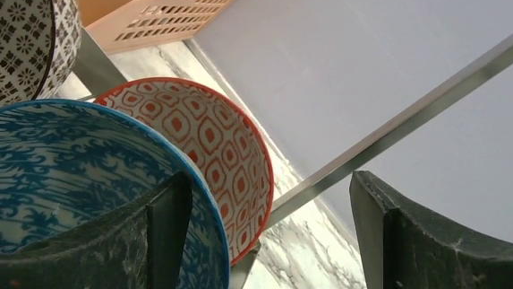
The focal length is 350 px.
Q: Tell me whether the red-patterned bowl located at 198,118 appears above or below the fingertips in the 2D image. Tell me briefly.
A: In the 2D image, the red-patterned bowl located at 198,118 is above the fingertips.
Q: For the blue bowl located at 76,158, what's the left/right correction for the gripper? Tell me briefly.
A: My estimate is 0.091 metres left.
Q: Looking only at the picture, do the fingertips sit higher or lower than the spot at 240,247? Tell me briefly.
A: In the picture, the fingertips appear higher than the spot at 240,247.
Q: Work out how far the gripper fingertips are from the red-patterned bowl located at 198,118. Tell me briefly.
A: That's about 0.091 metres.
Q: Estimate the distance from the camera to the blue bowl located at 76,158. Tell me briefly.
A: Looks like 0.162 metres.
